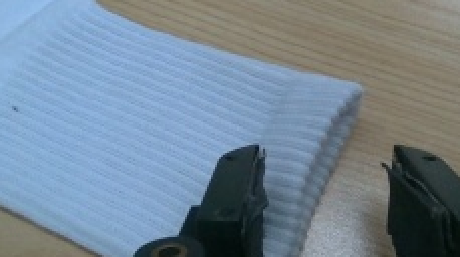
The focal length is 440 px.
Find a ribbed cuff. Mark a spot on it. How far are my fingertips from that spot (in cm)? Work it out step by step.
Where the fingertips would meet: at (323, 181), depth ~ 11.2 cm
Ribbed cuff: at (113, 117), depth ~ 13.7 cm
Ahead = object depth - fingertip depth = 13.7 - 11.2 = 2.5 cm
Right of the fingertips ~ -6.4 cm
Down from the fingertips ~ -1.9 cm
Total distance = sqrt(ahead**2 + right**2 + down**2) = sqrt(2.5**2 + (-6.4)**2 + (-1.9)**2) = 7.1 cm
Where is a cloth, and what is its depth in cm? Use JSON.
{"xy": [45, 107], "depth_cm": 13.9}
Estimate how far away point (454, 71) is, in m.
0.141
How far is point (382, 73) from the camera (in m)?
0.141
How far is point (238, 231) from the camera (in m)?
0.070
